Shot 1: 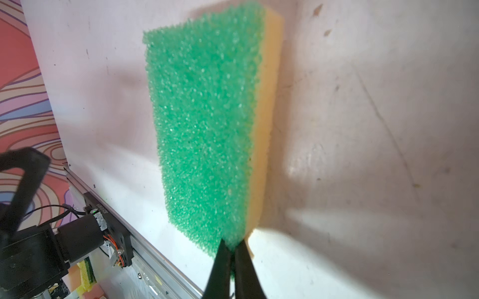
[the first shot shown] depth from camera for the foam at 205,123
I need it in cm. 8.2 cm.
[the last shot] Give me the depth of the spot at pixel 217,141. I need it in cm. About 8.1 cm from the camera.
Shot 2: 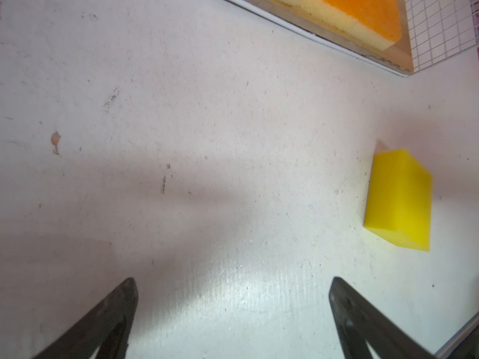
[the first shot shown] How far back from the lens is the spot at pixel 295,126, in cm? That's 8.2 cm.
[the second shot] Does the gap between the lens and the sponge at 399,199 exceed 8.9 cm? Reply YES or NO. YES
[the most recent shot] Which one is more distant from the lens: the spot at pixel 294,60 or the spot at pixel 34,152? The spot at pixel 294,60 is farther.
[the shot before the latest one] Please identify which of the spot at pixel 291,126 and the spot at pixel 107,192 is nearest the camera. Looks like the spot at pixel 291,126.
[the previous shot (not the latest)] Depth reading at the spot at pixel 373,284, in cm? 7.9 cm.
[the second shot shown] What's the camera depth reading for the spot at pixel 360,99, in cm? Roughly 23.5 cm.
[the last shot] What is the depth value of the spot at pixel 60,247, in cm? Roughly 9.7 cm from the viewpoint.
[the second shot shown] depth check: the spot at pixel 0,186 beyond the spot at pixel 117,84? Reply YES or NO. NO
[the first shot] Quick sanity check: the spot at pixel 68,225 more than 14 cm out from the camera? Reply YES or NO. YES
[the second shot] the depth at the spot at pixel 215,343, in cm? About 13.2 cm.
